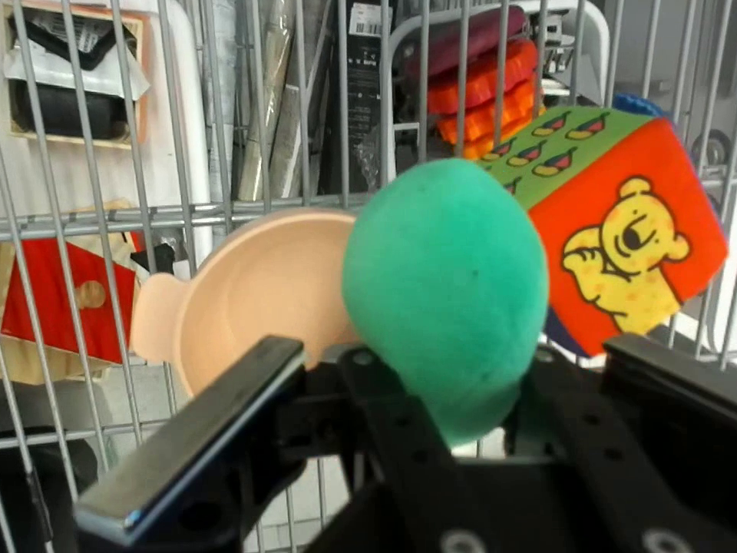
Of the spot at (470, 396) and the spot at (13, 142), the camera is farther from the spot at (13, 142).
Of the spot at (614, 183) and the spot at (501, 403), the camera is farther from the spot at (614, 183).
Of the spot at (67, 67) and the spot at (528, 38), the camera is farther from the spot at (528, 38).
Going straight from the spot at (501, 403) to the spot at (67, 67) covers 58 centimeters.
